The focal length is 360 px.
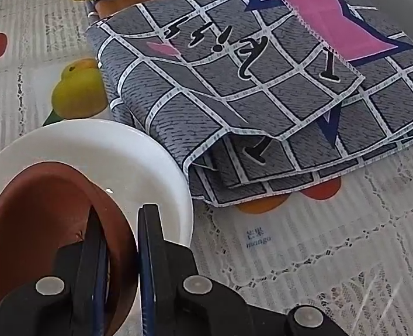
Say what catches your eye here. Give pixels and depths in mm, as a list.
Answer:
- folded cloth [262,87]: 258 mm
- white bowl [117,159]: 203 mm

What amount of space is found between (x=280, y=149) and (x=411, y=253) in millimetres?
125

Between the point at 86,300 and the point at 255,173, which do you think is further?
the point at 255,173

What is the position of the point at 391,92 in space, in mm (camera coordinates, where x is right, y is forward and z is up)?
(147, 252, 53)

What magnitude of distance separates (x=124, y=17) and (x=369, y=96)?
0.209 m

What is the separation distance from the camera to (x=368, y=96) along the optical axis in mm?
257

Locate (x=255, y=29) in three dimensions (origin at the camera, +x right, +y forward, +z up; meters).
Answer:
(0.044, 0.279, 0.111)

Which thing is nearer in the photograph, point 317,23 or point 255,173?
point 255,173

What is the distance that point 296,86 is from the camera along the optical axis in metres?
0.260

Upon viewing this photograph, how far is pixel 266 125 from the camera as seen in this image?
0.774 ft

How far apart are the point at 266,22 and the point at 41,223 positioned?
0.238 m

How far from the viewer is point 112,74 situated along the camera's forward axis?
0.237m

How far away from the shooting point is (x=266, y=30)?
0.920 ft

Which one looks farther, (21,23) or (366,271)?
(21,23)

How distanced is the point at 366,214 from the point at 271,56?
140mm

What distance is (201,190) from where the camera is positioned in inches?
8.48

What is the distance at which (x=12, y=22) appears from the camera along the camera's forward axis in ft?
1.154

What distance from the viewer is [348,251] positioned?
0.222m
